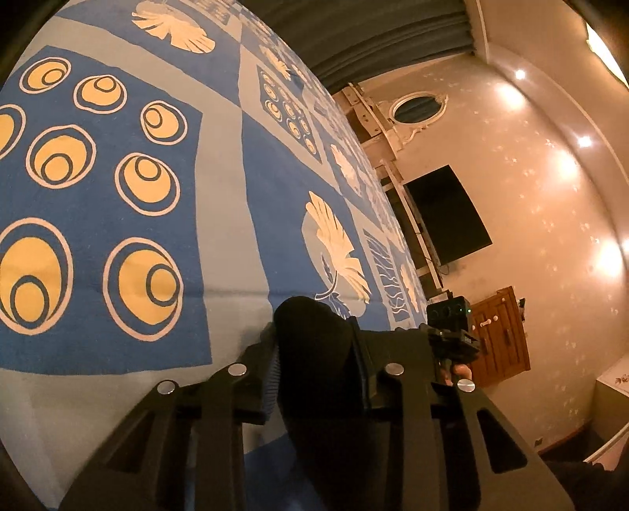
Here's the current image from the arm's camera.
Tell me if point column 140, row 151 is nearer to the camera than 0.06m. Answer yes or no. no
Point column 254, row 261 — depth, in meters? 0.129m
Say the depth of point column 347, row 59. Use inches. 81.1in
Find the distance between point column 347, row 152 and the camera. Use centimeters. 59.5cm
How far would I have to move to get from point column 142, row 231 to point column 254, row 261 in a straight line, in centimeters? 6.4cm
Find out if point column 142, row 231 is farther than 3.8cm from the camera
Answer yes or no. yes
